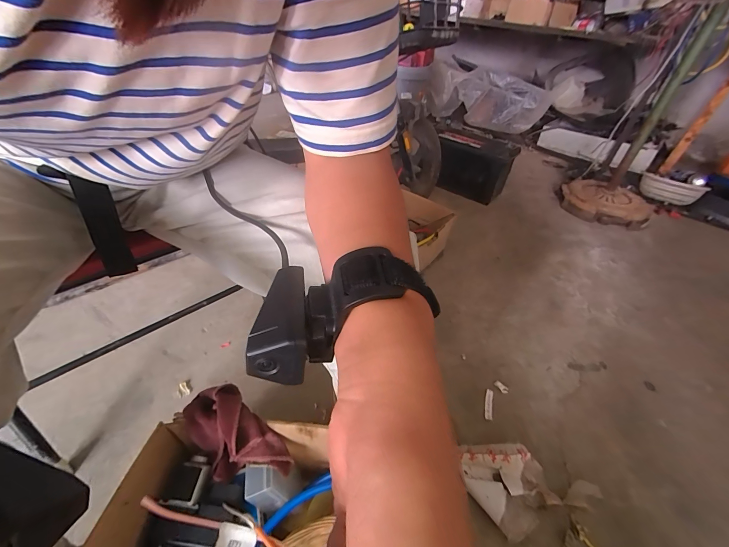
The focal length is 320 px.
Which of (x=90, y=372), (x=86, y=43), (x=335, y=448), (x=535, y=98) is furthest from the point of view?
(x=535, y=98)

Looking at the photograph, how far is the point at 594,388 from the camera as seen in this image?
2.360 feet

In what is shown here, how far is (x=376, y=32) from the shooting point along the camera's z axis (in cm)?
20.7

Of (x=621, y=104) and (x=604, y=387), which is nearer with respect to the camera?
(x=604, y=387)

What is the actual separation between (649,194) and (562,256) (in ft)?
2.633

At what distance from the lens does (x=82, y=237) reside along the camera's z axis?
1.204 feet

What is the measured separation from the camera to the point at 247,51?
199mm

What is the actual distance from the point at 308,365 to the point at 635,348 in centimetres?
82.1

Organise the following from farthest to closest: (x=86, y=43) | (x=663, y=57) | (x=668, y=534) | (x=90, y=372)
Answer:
(x=663, y=57)
(x=90, y=372)
(x=668, y=534)
(x=86, y=43)

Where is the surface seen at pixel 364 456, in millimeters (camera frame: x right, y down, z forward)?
(0, 58, 101)

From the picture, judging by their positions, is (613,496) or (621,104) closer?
(613,496)

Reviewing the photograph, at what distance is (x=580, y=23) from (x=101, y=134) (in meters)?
2.581

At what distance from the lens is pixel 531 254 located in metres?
1.129

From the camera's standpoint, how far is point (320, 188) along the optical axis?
0.245 meters

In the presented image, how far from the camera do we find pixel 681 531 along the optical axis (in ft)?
1.758

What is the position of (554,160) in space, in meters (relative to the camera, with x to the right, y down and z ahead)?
(1.051, -0.626, 1.760)

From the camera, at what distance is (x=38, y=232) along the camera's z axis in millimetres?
316

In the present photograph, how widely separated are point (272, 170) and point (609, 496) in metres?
0.779

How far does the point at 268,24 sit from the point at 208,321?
0.736 m

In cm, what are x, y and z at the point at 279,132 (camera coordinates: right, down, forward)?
(-12.1, -20.2, 45.5)

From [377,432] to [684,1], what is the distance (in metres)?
2.280

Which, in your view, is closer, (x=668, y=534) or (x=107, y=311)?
(x=668, y=534)

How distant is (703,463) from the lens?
0.617 m
